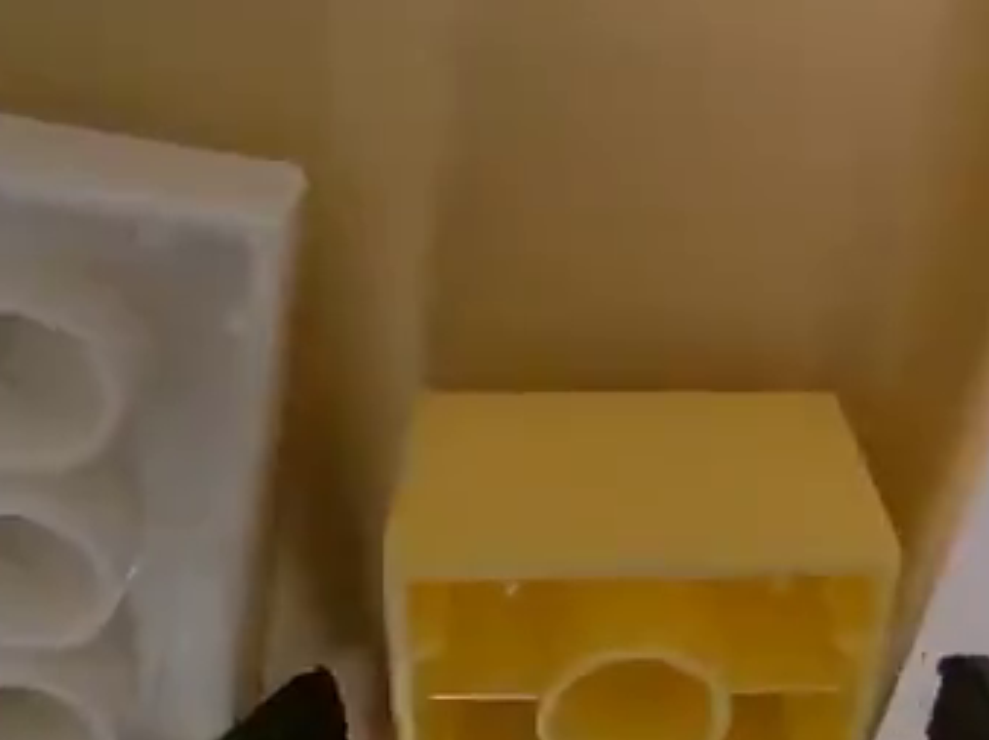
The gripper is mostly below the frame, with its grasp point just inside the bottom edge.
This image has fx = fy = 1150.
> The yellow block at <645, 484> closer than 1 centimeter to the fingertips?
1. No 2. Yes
1
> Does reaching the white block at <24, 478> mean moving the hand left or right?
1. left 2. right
1
